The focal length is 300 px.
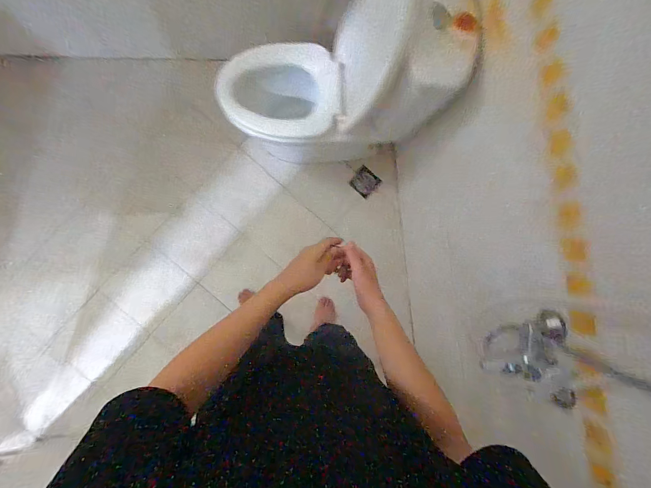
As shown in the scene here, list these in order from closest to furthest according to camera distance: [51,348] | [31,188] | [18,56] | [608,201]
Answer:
1. [608,201]
2. [18,56]
3. [31,188]
4. [51,348]

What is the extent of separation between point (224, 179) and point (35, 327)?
0.959 meters

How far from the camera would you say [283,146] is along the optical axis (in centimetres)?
136.1

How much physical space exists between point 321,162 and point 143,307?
103.8cm

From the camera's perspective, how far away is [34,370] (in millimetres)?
1198

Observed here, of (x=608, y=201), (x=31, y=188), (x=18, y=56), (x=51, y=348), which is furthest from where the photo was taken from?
(x=51, y=348)

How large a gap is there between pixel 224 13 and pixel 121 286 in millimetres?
1152

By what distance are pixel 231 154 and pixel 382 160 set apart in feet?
2.283

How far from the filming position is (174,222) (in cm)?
134.6

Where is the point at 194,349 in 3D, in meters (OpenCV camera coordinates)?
(-0.182, 0.147, 0.417)

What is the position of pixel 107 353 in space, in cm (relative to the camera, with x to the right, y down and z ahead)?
(-92.5, 46.7, 127.6)

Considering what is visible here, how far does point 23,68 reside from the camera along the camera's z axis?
878 mm

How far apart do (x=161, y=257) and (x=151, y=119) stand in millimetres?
584

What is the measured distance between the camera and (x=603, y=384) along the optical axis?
1.829 feet

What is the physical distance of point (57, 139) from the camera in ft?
3.412

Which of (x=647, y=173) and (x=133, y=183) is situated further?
(x=133, y=183)

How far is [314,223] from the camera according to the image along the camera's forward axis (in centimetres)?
151.6

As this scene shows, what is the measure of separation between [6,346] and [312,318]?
1.200 meters

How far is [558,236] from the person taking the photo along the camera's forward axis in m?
0.630

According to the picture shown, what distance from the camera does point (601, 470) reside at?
553 mm

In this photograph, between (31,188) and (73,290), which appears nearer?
(31,188)

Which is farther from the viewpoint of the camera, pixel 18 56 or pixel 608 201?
pixel 18 56

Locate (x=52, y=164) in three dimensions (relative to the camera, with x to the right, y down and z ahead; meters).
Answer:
(-0.972, -0.283, 1.070)
